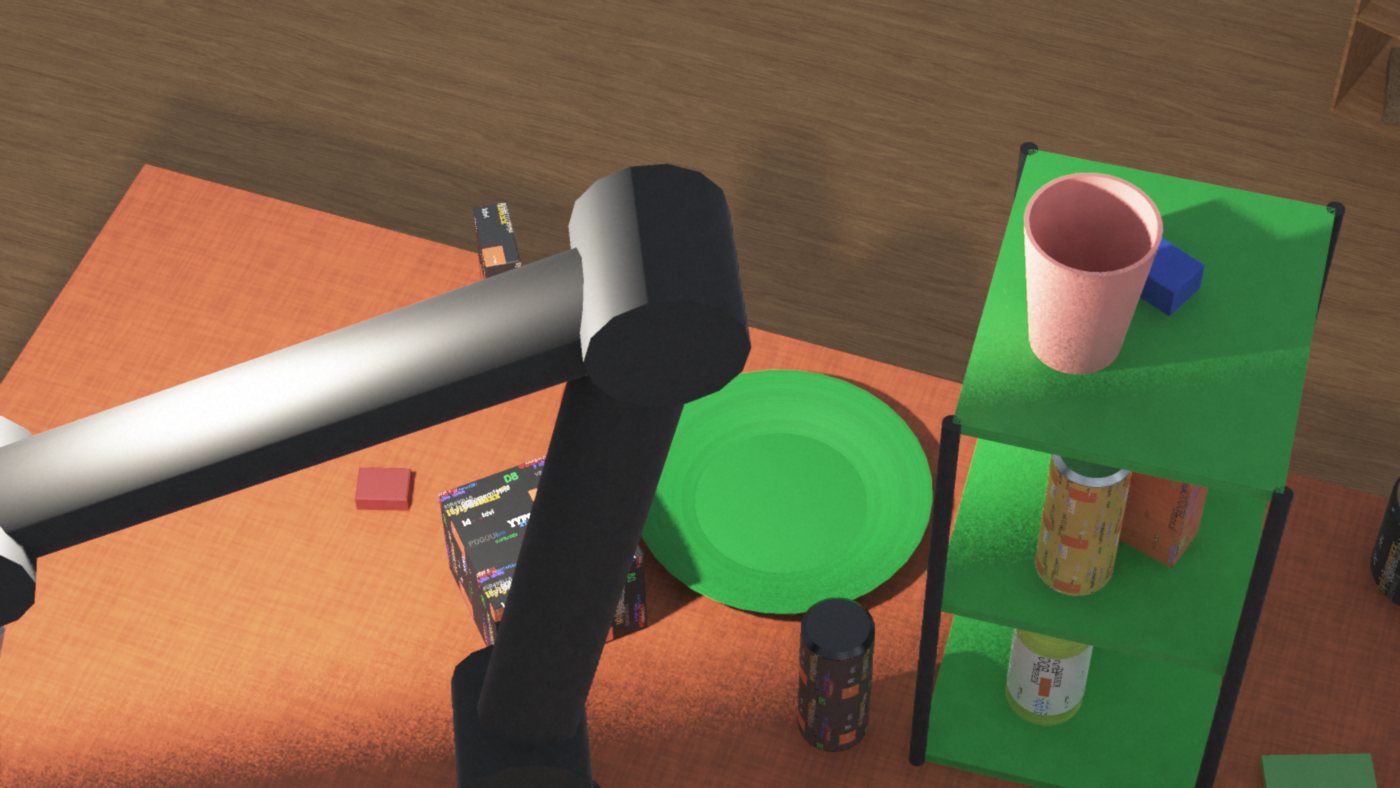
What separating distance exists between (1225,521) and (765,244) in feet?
5.40

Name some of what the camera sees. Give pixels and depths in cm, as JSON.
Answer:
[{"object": "plate", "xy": [788, 493], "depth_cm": 214.7}, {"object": "can", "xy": [1080, 525], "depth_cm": 176.9}]

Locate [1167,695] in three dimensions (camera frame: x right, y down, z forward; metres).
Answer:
(0.349, 0.225, 2.022)

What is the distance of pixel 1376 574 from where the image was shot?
6.830 feet

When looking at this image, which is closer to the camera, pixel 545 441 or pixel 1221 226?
pixel 1221 226

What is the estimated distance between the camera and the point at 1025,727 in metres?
2.01

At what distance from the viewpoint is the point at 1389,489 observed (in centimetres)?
322.5

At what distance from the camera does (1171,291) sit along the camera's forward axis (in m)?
1.71

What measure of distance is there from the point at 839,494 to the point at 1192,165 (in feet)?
5.09

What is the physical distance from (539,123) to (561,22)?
0.632 ft

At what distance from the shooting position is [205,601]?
6.871 ft

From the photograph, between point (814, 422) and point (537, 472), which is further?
point (814, 422)

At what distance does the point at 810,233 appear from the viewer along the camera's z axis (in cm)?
348.4

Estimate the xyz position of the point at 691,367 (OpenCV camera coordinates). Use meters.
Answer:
(-0.005, -0.014, 1.459)

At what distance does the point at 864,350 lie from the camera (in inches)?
132.43

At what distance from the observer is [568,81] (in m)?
3.66

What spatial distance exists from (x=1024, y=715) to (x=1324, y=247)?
1.458 feet

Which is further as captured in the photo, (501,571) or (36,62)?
(36,62)
